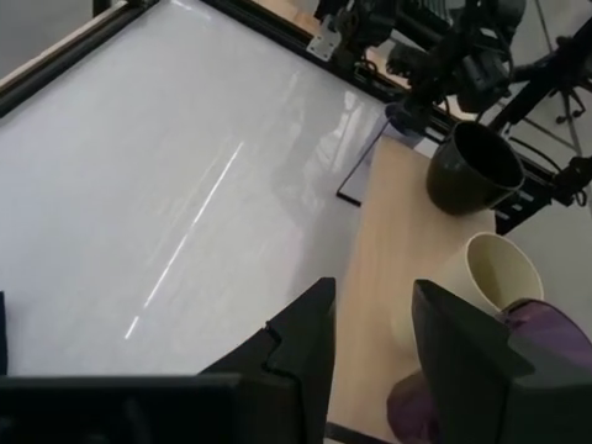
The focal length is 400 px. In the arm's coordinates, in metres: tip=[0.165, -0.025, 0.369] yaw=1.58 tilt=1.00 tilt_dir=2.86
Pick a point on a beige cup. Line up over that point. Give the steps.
Beige cup: at (489, 275)
Going straight down, the gripper lands at: (200, 440)
Gap right in the picture ≈ 0.183 m
Gap up in the picture ≈ 0.106 m
Picture right, in the arm's axes = (cos(yaw), sin(yaw)) = (cos(1.58), sin(1.58)) = (-0.009, 1.000)
Picture up, in the arm's axes = (-sin(yaw), cos(yaw)) = (-1.000, -0.009)
Move = gap right × picture right + gap up × picture up = 0.183 × (-0.009, 1.000) + 0.106 × (-1.000, -0.009) = (-0.108, 0.182) m
Target = tip + move = (0.165, -0.025) + (-0.108, 0.182) = (0.057, 0.157) m
Length of the move = √((-0.108)² + 0.182²) = 0.212 m
Lined up before moving (within 0.02 m)? 0.212 ≥ 0.02, so no
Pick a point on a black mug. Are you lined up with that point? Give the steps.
Black mug: at (469, 178)
Going straight down, the gripper lands at: (200, 440)
Gap right in the picture ≈ 0.217 m
Gap up in the picture ≈ 0.247 m
Picture right, in the arm's axes = (cos(yaw), sin(yaw)) = (cos(1.58), sin(1.58)) = (-0.009, 1.000)
Picture up, in the arm's axes = (-sin(yaw), cos(yaw)) = (-1.000, -0.009)
Move = gap right × picture right + gap up × picture up = 0.217 × (-0.009, 1.000) + 0.247 × (-1.000, -0.009) = (-0.249, 0.215) m
Target = tip + move = (0.165, -0.025) + (-0.249, 0.215) = (-0.084, 0.190) m
Length of the move = √((-0.249)² + 0.215²) = 0.329 m
Lined up (within 0.02 m)? 0.329 ≥ 0.02, so no
